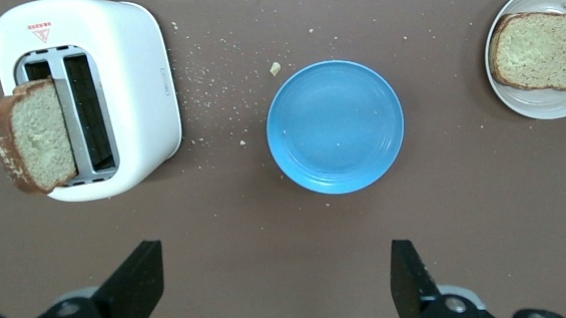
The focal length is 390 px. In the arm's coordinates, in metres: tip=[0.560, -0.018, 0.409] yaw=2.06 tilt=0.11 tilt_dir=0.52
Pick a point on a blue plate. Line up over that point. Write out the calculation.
Blue plate: pixel (336, 117)
Spot straight below the gripper: (294, 89)
Gap right in the image ~ 0.060 m
Gap up in the image ~ -0.044 m
Image right, in the arm's axes = (cos(yaw), sin(yaw)) = (cos(2.06), sin(2.06)) = (-0.470, 0.883)
Image up, in the arm's axes = (-sin(yaw), cos(yaw)) = (-0.883, -0.470)
Move = gap right * image right + gap up * image up = 0.060 * (-0.470, 0.883) + (-0.044) * (-0.883, -0.470) = (0.011, 0.074) m
Target = tip + move = (0.560, -0.018) + (0.011, 0.074) = (0.571, 0.056) m
Distance to move = sqrt(0.011**2 + 0.074**2) = 0.075 m
Already lined up (within 0.02 m)? 0.075 >= 0.02, so no
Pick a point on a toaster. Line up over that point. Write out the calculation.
Toaster: pixel (100, 47)
Spot straight below the gripper: (294, 89)
Gap right in the image ~ -0.197 m
Gap up in the image ~ 0.072 m
Image right, in the arm's axes = (cos(yaw), sin(yaw)) = (cos(2.06), sin(2.06)) = (-0.470, 0.883)
Image up, in the arm's axes = (-sin(yaw), cos(yaw)) = (-0.883, -0.470)
Move = gap right * image right + gap up * image up = -0.197 * (-0.470, 0.883) + 0.072 * (-0.883, -0.470) = (0.029, -0.208) m
Target = tip + move = (0.560, -0.018) + (0.029, -0.208) = (0.589, -0.226) m
Distance to move = sqrt(0.029**2 + (-0.208)**2) = 0.210 m
Already lined up (within 0.02 m)? 0.210 >= 0.02, so no
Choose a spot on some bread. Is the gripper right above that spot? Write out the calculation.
Bread: pixel (31, 141)
Spot straight below the gripper: (294, 89)
Gap right in the image ~ -0.247 m
Gap up in the image ~ -0.012 m
Image right, in the arm's axes = (cos(yaw), sin(yaw)) = (cos(2.06), sin(2.06)) = (-0.470, 0.883)
Image up, in the arm's axes = (-sin(yaw), cos(yaw)) = (-0.883, -0.470)
Move = gap right * image right + gap up * image up = -0.247 * (-0.470, 0.883) + (-0.012) * (-0.883, -0.470) = (0.127, -0.212) m
Target = tip + move = (0.560, -0.018) + (0.127, -0.212) = (0.687, -0.230) m
Distance to move = sqrt(0.127**2 + (-0.212)**2) = 0.247 m
Lined up (within 0.02 m)? 0.247 >= 0.02, so no
